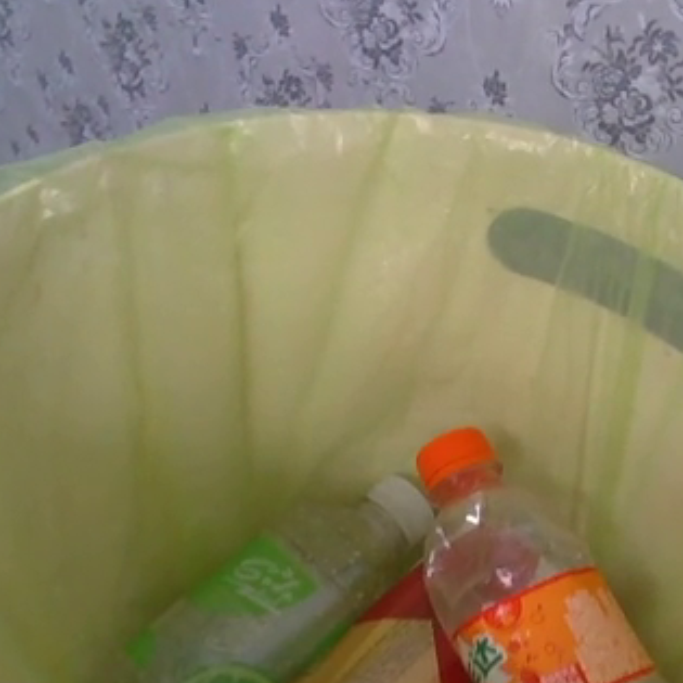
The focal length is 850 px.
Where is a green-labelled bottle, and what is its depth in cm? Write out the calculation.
Position in the image: (254, 627)
Endpoints: (217, 572), (302, 668)
Span in the image = sqrt((302 - 217)**2 + (668 - 572)**2) = 128 px
Physical span ~ 5.2 cm
Depth = focal length * physical span / span in the image = 850 * 5.2 / 128 = 34.5 cm
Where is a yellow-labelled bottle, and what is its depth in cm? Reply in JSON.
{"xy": [556, 651], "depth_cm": 27.5}
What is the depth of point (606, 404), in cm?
31.6
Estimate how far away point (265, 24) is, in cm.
39.9
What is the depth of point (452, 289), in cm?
31.9
